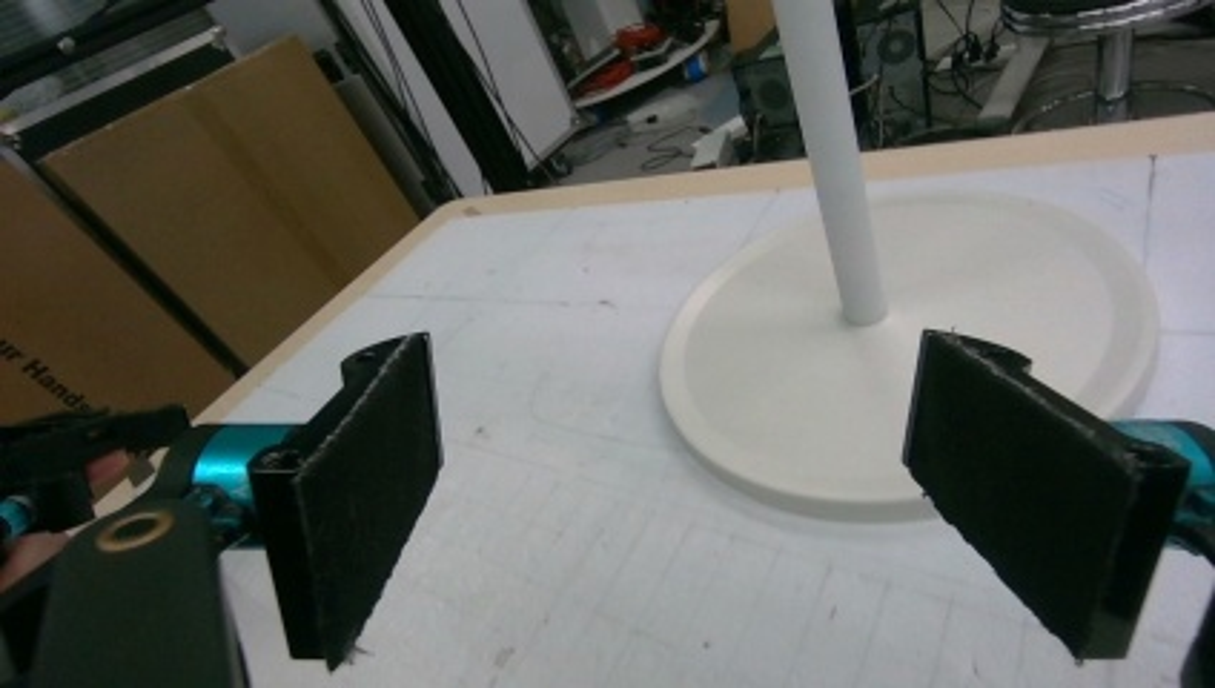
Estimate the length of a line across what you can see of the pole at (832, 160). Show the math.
Real size ≈ 1.8 cm
Edge pixels: (811, 165), (858, 155)
Size in pixels = √((858 − 811)² + (165 − 155)²) = 48 px
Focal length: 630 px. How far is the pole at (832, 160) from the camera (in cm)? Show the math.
Distance = focal length × real size / size in pixels = 630 × 1.8 / 48 = 23.6 cm
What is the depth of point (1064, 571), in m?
0.071
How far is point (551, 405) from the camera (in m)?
0.358
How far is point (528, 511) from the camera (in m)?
0.300
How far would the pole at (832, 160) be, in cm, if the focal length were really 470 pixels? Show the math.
Distance = focal length × real size / size in pixels = 470 × 1.8 / 48 = 17.6 cm
